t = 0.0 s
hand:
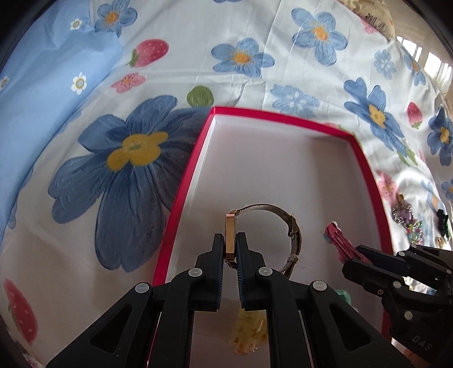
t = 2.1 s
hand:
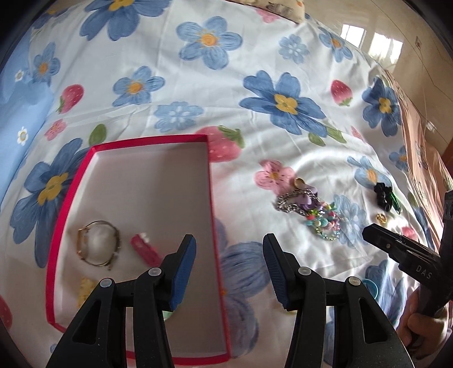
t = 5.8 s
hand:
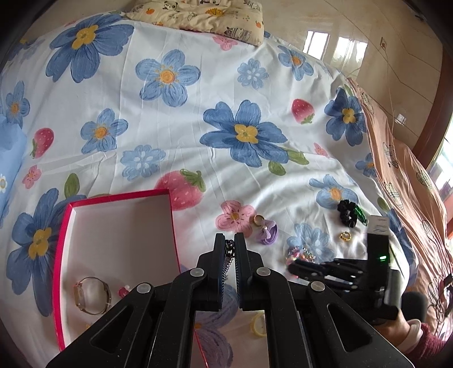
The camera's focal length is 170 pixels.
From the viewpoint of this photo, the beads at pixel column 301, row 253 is 29.5 cm away.
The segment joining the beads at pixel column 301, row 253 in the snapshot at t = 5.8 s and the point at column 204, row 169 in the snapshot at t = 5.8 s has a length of 27.4 cm.
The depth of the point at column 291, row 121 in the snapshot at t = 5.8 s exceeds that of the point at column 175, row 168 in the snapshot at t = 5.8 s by 21.9 cm.
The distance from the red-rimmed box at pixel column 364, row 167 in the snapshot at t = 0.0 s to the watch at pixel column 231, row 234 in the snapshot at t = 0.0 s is 19.8 cm.
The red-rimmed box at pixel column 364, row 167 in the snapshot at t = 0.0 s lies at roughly 17.6 cm from the camera.
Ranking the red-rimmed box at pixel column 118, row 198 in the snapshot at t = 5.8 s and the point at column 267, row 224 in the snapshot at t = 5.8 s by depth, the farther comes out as the point at column 267, row 224 in the snapshot at t = 5.8 s.
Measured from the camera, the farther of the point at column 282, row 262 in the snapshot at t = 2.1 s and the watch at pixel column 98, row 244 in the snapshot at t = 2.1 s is the watch at pixel column 98, row 244 in the snapshot at t = 2.1 s.
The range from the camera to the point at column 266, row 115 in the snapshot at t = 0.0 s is 21.6 cm.
